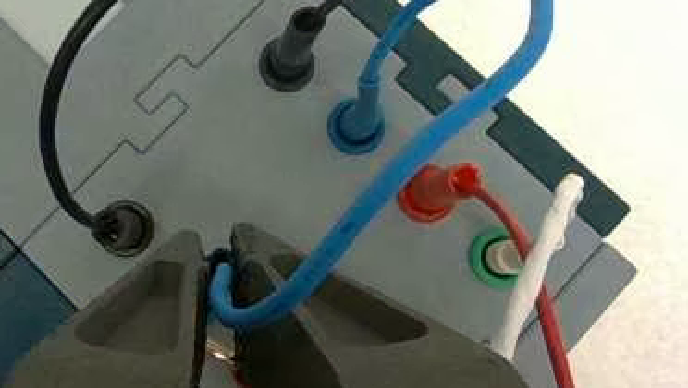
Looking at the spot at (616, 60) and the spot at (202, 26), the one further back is the spot at (616, 60).
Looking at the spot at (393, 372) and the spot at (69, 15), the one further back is the spot at (69, 15).
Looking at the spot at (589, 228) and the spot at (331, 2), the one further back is the spot at (589, 228).
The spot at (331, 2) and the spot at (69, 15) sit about 73 mm from each other.
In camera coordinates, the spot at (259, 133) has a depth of 193 mm.
